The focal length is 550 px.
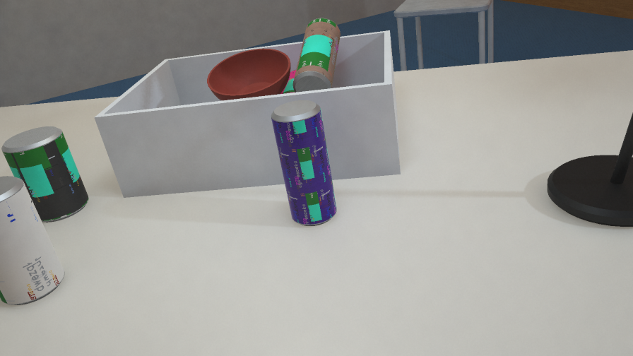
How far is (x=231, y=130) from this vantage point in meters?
0.69

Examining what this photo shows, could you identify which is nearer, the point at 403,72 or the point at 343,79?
the point at 343,79

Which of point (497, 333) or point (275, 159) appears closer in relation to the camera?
point (497, 333)

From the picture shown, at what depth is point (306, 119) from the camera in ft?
1.82

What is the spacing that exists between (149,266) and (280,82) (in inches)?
11.96

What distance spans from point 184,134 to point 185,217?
10.7cm

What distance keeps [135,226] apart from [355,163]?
286 millimetres

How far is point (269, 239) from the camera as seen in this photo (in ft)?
1.99

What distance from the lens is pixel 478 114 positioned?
2.687 ft

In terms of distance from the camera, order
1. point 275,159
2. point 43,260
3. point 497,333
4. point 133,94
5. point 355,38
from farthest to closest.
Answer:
point 355,38 → point 133,94 → point 275,159 → point 43,260 → point 497,333

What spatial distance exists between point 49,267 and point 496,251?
0.46 meters

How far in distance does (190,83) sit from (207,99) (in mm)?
39

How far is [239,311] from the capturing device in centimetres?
50.7

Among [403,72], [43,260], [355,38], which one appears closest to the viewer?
[43,260]

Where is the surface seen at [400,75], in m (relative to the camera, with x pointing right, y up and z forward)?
(0.160, 0.195, 1.038)

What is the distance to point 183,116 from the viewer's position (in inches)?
27.03

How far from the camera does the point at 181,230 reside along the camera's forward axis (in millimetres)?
653

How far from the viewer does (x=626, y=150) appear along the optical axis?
539mm

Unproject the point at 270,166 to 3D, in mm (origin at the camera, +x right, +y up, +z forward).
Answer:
(-60, 15, 708)

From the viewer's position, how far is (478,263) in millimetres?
515

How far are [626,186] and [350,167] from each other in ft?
1.01

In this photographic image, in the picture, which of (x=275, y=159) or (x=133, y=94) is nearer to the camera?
(x=275, y=159)

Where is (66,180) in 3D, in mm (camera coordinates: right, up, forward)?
(-327, -3, 713)
